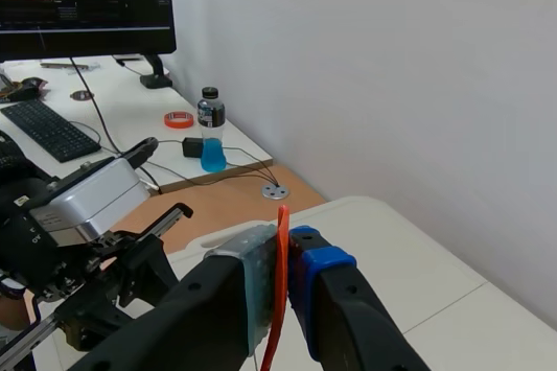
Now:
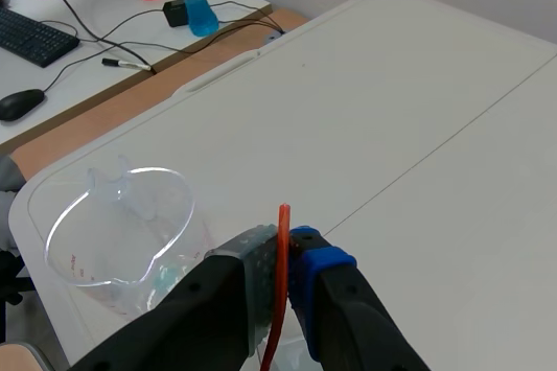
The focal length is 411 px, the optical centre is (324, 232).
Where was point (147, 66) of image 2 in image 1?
[156, 186]
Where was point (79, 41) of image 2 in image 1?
[101, 148]
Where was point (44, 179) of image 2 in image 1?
hidden
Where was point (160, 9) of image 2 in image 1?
[179, 141]
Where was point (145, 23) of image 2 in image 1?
[163, 149]
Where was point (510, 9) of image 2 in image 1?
[456, 231]
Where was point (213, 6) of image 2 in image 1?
[225, 149]
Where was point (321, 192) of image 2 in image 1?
[294, 362]
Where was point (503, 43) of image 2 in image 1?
[446, 265]
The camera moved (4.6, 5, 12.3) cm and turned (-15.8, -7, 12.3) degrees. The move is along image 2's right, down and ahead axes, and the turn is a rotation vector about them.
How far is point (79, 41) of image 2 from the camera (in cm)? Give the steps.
In image 1: (101, 148)
Lens distortion: small
With the camera's turn undone = (101, 148) rotated by (15.8, 7, -12.3) degrees = (122, 77)
Parallax in x = 122 − 79 = 43 px
Pixels from centre = 122 − 324 = -202 px
Depth = (focal length × move right − pixels from centre × move ahead) ÷ parallax = (411 × 4.6 − (-202) × 12.3) ÷ 43 = (1890.6 − (-2484.6)) ÷ 43 = 4375.2 ÷ 43 = 101.7 cm
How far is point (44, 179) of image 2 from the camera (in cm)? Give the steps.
In image 1: hidden, so can't triangulate
Depth by eye ≈ 40.5 cm
